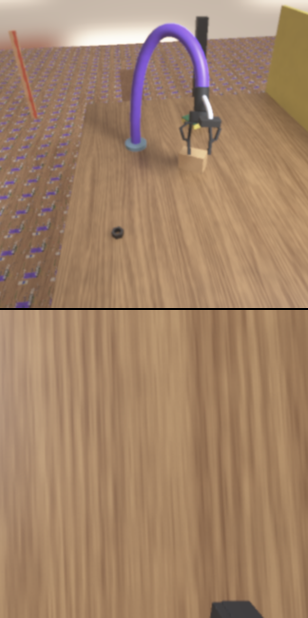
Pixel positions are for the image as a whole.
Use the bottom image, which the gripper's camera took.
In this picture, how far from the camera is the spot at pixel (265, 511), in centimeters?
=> The z-distance from the camera to the spot at pixel (265, 511) is 28.0 cm.
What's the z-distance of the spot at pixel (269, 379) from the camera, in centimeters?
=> From the viewpoint of this photo, the spot at pixel (269, 379) is 29.5 cm away.
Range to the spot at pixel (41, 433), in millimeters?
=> The distance from the camera to the spot at pixel (41, 433) is 249 mm.
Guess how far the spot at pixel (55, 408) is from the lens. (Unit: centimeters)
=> The range from the camera to the spot at pixel (55, 408) is 25.4 cm.
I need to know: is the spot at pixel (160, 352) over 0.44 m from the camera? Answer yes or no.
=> No
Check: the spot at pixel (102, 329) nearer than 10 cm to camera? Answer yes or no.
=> No
